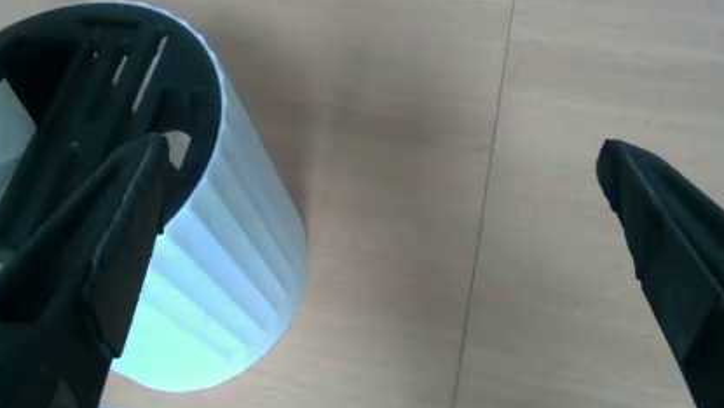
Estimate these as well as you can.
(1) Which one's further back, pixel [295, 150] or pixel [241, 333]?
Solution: pixel [295, 150]
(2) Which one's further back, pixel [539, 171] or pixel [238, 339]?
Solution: pixel [539, 171]
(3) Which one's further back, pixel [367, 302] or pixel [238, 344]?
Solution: pixel [367, 302]
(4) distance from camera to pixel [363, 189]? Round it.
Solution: 18in
